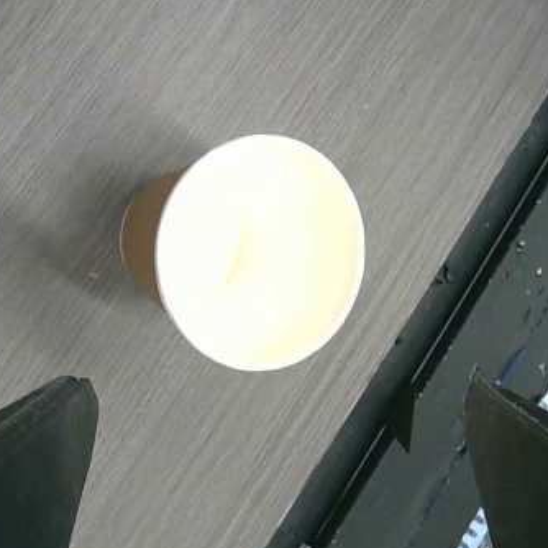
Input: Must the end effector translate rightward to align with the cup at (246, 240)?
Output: No
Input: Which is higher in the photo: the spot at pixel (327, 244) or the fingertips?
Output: The spot at pixel (327, 244)
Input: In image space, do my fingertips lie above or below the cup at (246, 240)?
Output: Below
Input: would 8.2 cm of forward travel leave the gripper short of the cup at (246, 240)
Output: Yes
